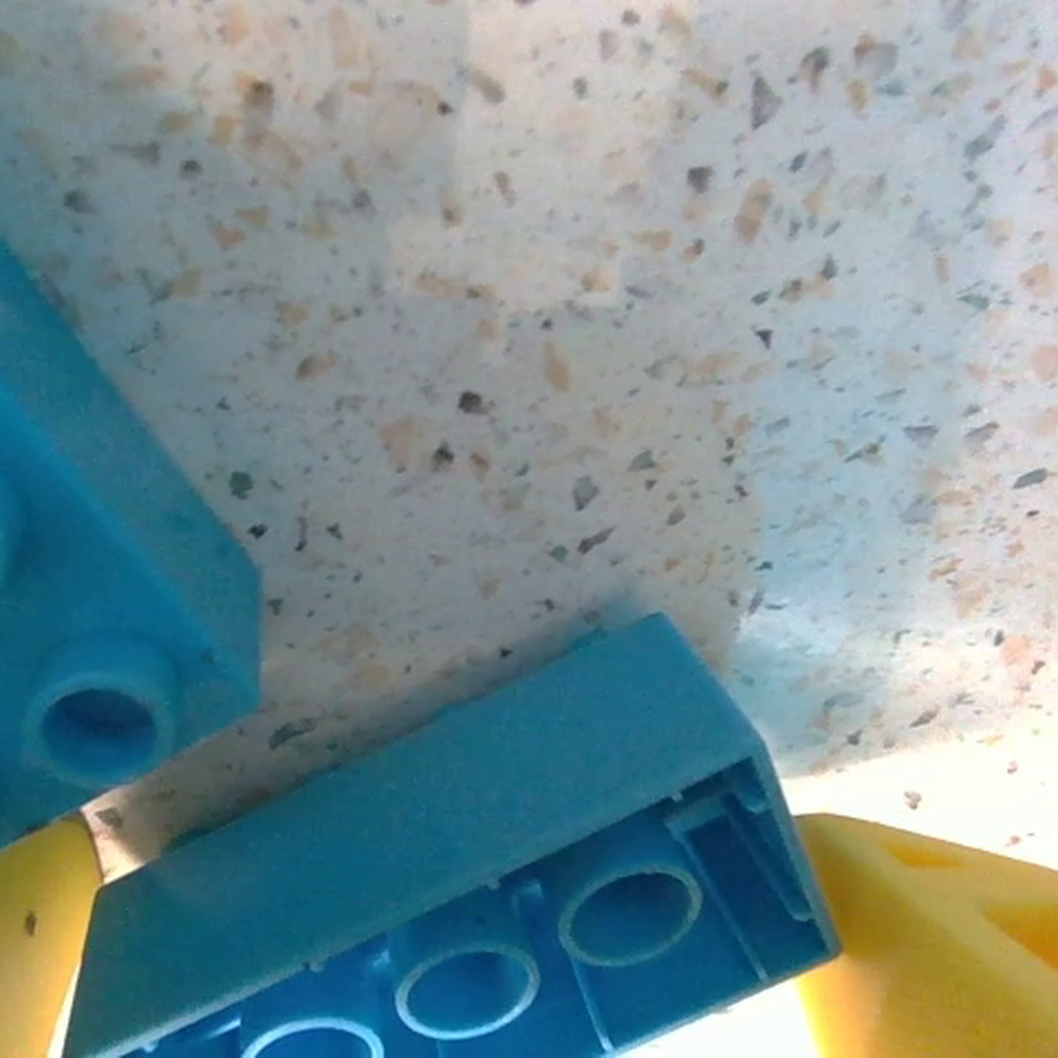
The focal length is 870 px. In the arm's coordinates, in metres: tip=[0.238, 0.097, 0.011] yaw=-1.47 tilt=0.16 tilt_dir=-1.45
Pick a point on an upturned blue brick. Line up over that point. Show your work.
Upturned blue brick: pixel (452, 904)
Spot straight below the gripper: (424, 858)
Error right in the image ≈ 0.001 m
Error up in the image ≈ 0.008 m, ignoring height (the point only appears below the landing spot because of the viewpoint)
Image right, in the arm's axes = (cos(yaw), sin(yaw)) = (cos(-1.47), sin(-1.47)) = (0.101, -0.995)
Image up, in the arm's axes = (-sin(yaw), cos(yaw)) = (0.995, 0.101)
Move = error right × image right + error up × image up = 0.001 × (0.101, -0.995) + 0.008 × (0.995, 0.101) = (0.008, 0.000) m
New position = tip + move = (0.238, 0.097) + (0.008, 0.000) = (0.246, 0.097) m
Distance to move = √(0.008² + 0.000²) = 0.008 m
Lined up already (within 0.02 m)? 0.008 < 0.02, so yes
